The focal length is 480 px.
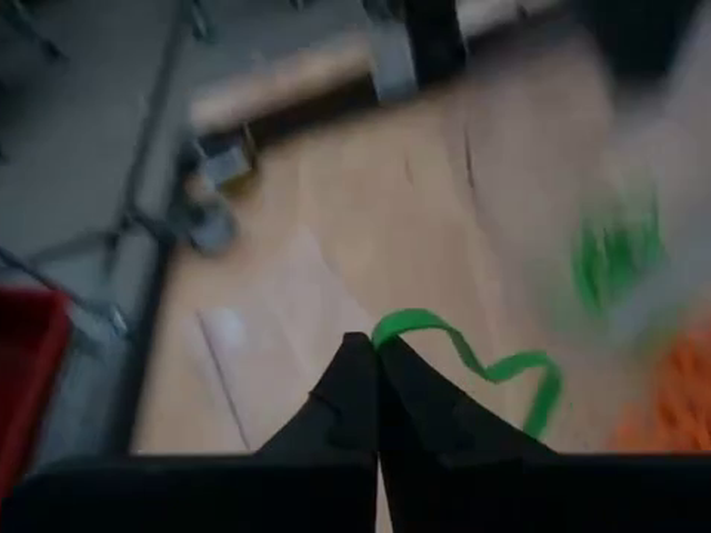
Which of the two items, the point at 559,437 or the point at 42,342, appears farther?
the point at 42,342

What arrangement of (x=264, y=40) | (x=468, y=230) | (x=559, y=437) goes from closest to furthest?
(x=559, y=437) < (x=468, y=230) < (x=264, y=40)

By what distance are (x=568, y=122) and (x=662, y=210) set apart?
13.5cm

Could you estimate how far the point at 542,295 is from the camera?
39.0cm

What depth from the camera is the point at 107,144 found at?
7.790 ft

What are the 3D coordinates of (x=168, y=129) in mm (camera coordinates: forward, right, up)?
(2219, -883, 644)

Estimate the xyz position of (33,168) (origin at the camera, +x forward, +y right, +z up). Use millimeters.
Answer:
(2555, -1775, 543)

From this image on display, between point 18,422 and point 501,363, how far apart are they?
1.16 m

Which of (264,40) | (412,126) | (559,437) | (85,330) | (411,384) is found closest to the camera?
(411,384)

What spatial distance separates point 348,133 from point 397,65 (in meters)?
0.10

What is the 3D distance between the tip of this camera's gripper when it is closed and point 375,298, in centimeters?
33.7

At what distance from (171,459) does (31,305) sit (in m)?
1.47

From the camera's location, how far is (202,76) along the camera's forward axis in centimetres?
237.6

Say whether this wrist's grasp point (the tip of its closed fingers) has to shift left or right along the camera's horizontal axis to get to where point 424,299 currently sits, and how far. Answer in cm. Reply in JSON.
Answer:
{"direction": "right", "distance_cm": 5.5}

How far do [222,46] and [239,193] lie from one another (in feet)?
7.25

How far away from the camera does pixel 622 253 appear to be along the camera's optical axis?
0.39 m

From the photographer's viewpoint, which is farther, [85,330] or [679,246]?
[85,330]

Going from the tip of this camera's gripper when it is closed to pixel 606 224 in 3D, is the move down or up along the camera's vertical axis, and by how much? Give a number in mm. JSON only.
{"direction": "up", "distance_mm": 55}

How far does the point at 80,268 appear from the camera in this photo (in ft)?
6.20

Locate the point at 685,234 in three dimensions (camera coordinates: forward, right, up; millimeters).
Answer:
(377, 254, 25)

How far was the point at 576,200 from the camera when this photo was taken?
0.43 m

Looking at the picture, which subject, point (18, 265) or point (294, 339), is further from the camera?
point (18, 265)

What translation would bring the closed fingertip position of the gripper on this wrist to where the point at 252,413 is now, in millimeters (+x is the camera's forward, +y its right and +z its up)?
(313, -98, -111)

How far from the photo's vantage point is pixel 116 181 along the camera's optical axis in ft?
7.04

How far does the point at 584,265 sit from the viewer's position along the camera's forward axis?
0.39 meters

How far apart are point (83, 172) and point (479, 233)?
7.884 feet

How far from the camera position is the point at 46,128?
2.77 meters
